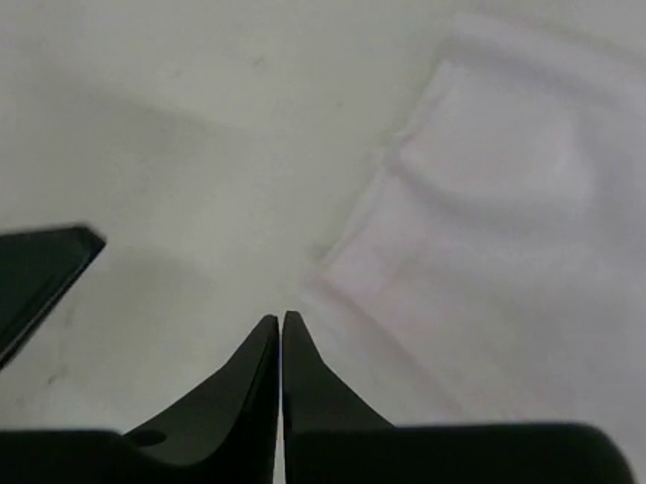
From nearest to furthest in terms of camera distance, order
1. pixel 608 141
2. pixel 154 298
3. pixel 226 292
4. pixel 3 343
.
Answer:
pixel 3 343, pixel 608 141, pixel 226 292, pixel 154 298

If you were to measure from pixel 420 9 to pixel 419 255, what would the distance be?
0.11 metres

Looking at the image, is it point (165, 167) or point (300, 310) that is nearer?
point (300, 310)

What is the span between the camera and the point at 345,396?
9.1cm

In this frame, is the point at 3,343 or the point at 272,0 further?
the point at 272,0

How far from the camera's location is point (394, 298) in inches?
10.18

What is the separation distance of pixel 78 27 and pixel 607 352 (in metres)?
0.35

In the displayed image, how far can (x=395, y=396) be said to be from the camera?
257 millimetres

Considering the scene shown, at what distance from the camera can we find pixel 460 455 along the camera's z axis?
0.03m

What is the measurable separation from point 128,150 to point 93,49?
74mm

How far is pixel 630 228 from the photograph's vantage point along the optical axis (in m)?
0.21

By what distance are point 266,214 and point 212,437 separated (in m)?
0.22

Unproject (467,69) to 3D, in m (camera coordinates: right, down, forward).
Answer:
(0.060, -0.072, 0.244)

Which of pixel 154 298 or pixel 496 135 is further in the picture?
pixel 154 298

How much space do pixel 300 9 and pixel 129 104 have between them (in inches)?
4.84

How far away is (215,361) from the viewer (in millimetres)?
308

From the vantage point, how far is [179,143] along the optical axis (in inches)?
12.65

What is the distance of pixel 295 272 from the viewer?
28.3cm

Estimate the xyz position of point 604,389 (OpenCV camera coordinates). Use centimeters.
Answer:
(10.5, 5.5, 21.8)

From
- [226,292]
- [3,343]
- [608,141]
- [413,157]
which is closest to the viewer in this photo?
[3,343]

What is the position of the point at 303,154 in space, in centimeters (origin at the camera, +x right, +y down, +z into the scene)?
(-1.0, -4.2, 28.2)

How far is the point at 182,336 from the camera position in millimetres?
319

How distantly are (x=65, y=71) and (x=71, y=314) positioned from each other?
6.25 inches
